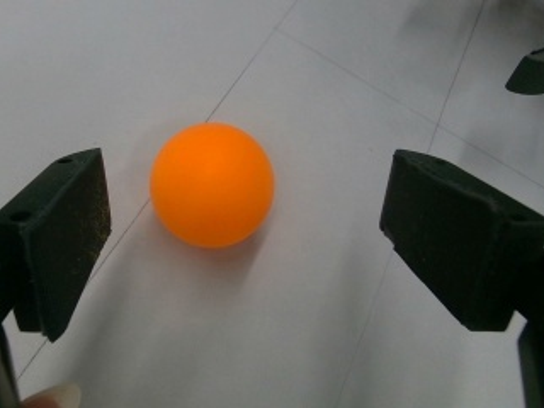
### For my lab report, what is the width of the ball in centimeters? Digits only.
3.8

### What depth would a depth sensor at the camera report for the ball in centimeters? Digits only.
10.3

